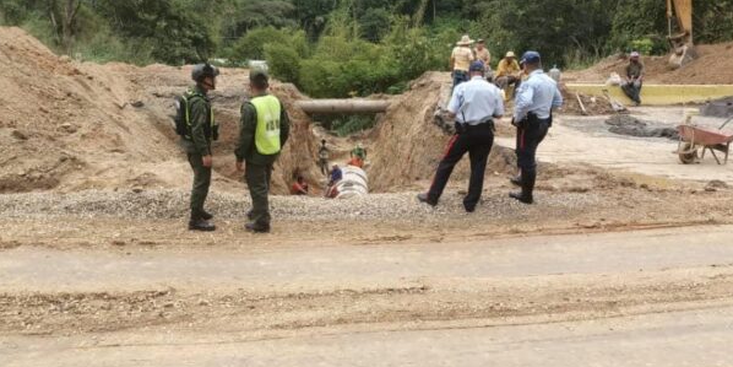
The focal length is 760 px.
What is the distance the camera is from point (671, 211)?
9.15 metres

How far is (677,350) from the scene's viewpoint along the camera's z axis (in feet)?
17.3

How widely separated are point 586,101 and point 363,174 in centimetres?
826

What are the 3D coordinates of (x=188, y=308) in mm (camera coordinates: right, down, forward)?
(-1376, 964, 5911)

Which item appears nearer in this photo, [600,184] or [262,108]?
[262,108]

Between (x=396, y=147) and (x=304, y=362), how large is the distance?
13.9 metres

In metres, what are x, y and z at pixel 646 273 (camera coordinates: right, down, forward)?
(2.55, 0.81, 7.00)

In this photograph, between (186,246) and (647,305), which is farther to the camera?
(186,246)

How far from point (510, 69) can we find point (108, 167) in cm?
1050

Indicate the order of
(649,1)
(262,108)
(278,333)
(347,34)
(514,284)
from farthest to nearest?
1. (347,34)
2. (649,1)
3. (262,108)
4. (514,284)
5. (278,333)

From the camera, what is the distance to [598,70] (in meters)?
27.1

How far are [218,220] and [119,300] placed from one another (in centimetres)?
244

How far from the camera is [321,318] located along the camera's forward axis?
18.9 feet

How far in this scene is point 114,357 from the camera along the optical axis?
502 centimetres

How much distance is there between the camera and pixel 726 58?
80.2 feet

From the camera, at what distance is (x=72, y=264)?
22.6ft

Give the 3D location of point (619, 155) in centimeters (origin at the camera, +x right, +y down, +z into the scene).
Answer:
(448, -50, 1358)

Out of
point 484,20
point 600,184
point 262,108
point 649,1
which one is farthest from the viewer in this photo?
point 484,20

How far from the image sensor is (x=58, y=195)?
9014mm

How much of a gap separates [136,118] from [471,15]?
57327mm

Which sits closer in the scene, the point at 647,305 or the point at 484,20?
the point at 647,305

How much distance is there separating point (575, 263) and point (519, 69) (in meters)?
12.0

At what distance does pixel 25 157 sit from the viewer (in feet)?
35.6
